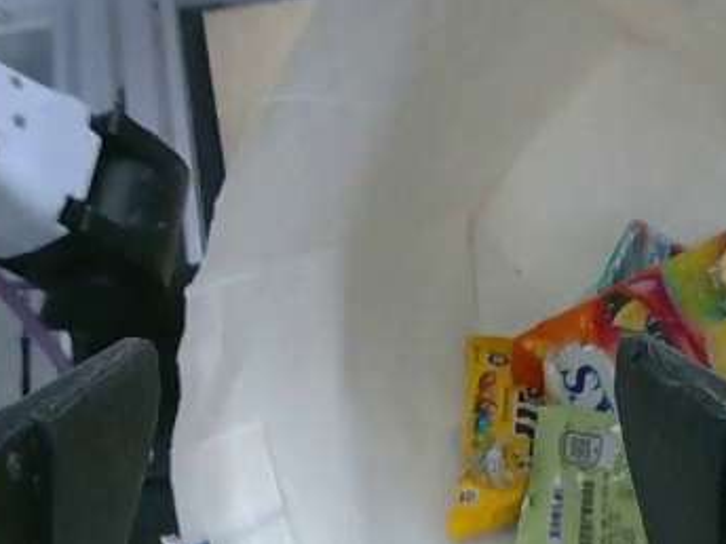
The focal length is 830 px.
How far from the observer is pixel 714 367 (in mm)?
384

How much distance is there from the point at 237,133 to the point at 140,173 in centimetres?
19.7

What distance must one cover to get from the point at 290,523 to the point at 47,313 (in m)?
0.151

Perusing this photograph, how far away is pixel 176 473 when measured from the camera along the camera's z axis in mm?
334

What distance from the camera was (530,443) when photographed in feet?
1.319

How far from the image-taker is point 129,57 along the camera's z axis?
0.597 m

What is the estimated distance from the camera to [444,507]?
1.328ft

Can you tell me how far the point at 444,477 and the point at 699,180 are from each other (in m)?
0.209

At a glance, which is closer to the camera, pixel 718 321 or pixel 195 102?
pixel 718 321

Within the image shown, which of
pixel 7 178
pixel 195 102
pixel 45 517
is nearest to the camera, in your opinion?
pixel 45 517

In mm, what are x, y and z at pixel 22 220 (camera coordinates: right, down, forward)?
(-140, -21, 344)

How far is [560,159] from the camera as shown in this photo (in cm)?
48.0

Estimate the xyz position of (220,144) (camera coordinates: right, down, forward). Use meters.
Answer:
(-0.096, -0.086, 0.564)

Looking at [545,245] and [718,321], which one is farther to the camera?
[545,245]

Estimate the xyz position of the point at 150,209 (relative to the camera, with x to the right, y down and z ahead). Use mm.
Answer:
(-95, -28, 377)

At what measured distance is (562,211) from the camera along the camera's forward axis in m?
0.479

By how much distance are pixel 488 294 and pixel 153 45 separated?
309mm

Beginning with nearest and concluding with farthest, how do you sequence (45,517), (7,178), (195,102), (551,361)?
(45,517) < (7,178) < (551,361) < (195,102)

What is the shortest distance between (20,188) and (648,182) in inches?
12.57

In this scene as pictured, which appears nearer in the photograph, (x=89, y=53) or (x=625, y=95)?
(x=625, y=95)

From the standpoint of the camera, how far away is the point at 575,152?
0.476 m

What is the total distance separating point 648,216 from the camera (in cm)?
45.1

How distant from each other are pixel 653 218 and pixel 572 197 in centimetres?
4.8
